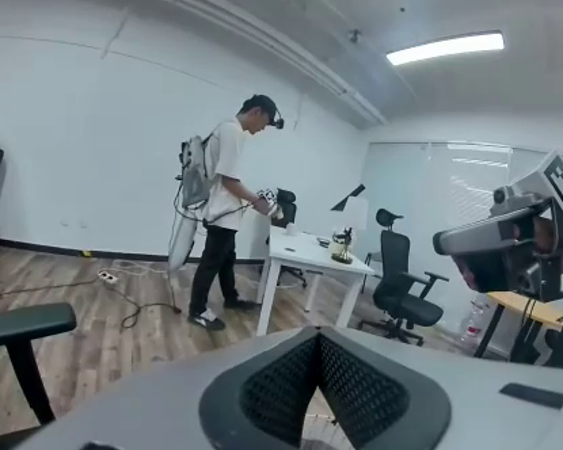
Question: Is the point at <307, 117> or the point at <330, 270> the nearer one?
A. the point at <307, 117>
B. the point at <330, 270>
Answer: B

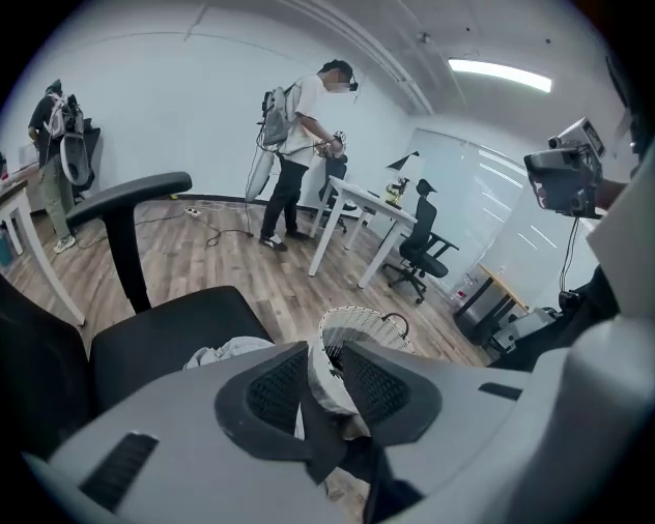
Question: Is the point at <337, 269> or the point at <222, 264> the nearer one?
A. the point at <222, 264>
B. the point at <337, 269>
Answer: A

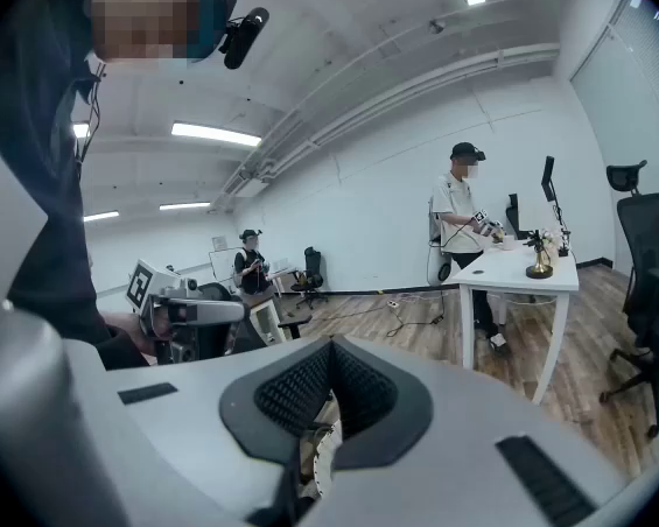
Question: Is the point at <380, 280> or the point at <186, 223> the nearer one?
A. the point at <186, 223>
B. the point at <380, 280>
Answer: B

